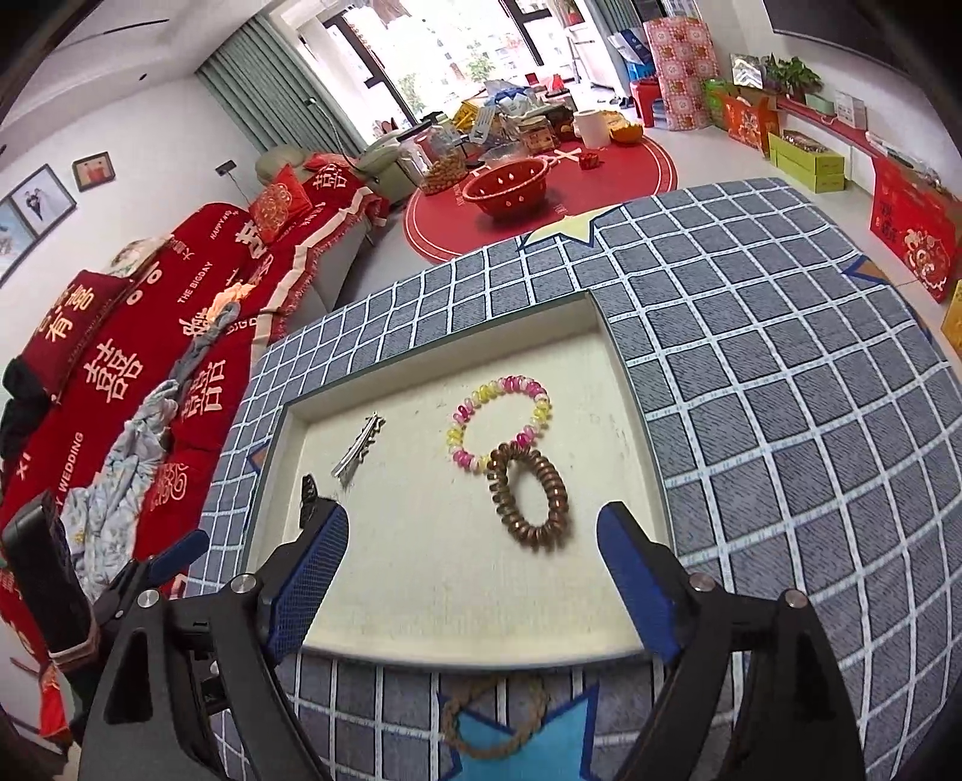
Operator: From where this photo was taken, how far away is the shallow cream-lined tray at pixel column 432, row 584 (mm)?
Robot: 198 millimeters
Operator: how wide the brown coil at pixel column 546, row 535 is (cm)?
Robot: 4 centimeters
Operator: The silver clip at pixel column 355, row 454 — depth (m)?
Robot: 0.28 meters
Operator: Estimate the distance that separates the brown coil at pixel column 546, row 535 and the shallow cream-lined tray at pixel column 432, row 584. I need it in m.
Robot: 0.07 meters
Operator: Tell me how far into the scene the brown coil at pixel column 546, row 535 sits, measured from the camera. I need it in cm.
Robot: 18 centimeters
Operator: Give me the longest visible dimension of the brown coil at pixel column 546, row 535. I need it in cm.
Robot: 6 centimeters
